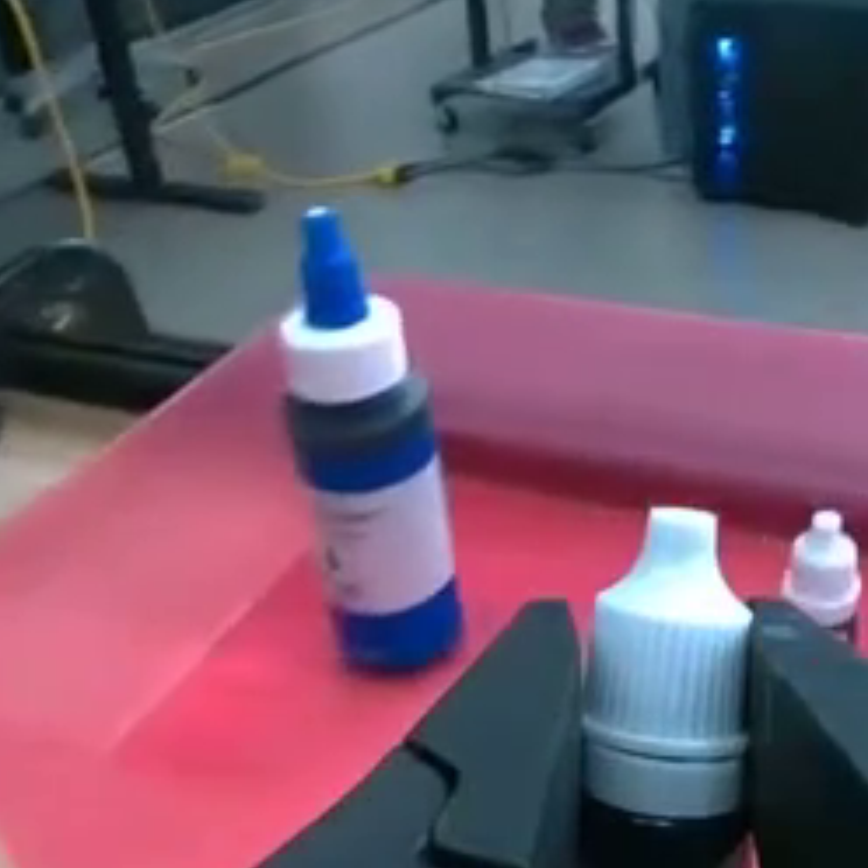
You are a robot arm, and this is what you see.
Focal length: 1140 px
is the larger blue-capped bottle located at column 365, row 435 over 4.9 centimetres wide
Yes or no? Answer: no
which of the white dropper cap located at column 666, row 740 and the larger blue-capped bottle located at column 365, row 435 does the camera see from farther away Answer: the larger blue-capped bottle
